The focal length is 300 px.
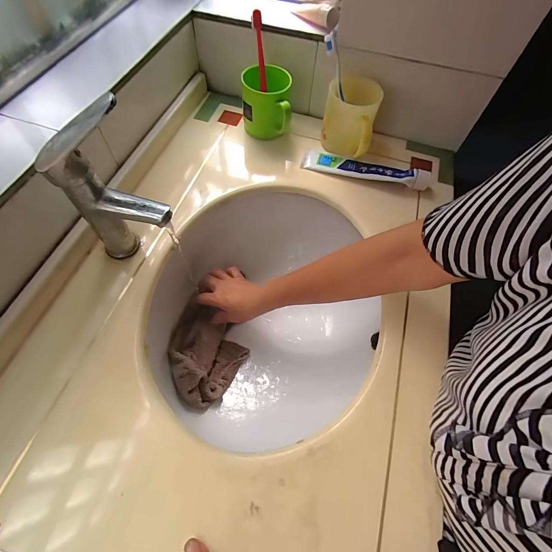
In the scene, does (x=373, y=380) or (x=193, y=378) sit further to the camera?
(x=193, y=378)

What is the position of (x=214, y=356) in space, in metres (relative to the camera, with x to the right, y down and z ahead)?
(-0.106, 0.137, 0.522)

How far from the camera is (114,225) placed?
382mm

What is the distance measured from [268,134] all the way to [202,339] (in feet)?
1.277

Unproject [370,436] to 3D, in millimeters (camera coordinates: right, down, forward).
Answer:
(107, 182, 344)

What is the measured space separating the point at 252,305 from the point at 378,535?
295 millimetres

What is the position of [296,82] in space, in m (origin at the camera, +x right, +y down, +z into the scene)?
(0.039, -0.366, 0.576)

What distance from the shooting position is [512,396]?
0.628 feet

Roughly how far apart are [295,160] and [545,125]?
1.453ft

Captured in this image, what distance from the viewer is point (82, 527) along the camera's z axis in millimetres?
292

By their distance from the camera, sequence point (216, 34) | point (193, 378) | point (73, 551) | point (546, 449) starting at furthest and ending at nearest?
point (216, 34) → point (193, 378) → point (73, 551) → point (546, 449)

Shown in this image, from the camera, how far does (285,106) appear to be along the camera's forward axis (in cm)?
50.2

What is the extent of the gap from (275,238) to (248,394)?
288mm

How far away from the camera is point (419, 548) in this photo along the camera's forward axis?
30.3 cm

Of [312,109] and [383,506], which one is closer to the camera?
[383,506]

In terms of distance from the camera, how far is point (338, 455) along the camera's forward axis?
33.5cm

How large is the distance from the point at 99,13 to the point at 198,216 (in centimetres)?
36.1

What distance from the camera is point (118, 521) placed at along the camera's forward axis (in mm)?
298

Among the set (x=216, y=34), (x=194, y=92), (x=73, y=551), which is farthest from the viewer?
(x=194, y=92)

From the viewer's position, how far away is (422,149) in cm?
58.7

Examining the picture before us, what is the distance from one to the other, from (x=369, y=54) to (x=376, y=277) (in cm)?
38.7

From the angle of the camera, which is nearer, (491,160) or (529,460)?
(529,460)

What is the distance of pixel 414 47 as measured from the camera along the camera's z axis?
762 mm
